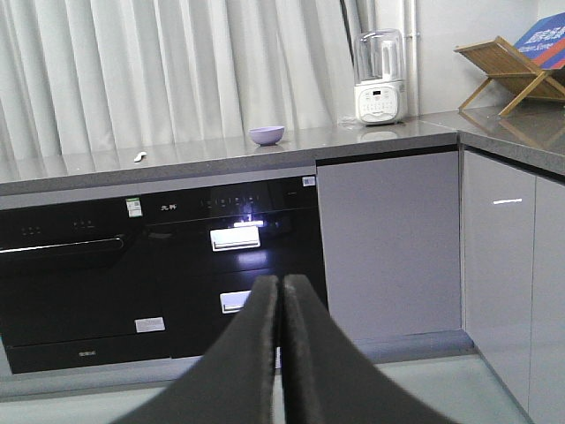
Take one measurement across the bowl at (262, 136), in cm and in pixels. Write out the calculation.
True span ~ 11.5 cm
Endpoints: (251, 136), (282, 136)
Span in pixels = 282 - 251 = 31 px
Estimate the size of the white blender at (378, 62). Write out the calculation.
True span ~ 36.5 cm
Endpoints: (377, 30), (382, 123)
Span in pixels = sqrt((382 - 377)**2 + (123 - 30)**2) = 93 px
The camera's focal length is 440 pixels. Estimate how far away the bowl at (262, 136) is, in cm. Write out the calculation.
Depth = focal length * true span / span in pixels = 440 * 11.5 / 31 = 163.2 cm
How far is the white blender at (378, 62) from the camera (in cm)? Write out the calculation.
Depth = focal length * true span / span in pixels = 440 * 36.5 / 93 = 172.7 cm
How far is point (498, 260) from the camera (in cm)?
124.7
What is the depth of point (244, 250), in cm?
147.4
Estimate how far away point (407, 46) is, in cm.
191.9
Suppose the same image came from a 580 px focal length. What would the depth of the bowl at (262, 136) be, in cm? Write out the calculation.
Depth = focal length * true span / span in pixels = 580 * 11.5 / 31 = 215.2 cm
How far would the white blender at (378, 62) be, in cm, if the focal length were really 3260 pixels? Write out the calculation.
Depth = focal length * true span / span in pixels = 3260 * 36.5 / 93 = 1279.5 cm
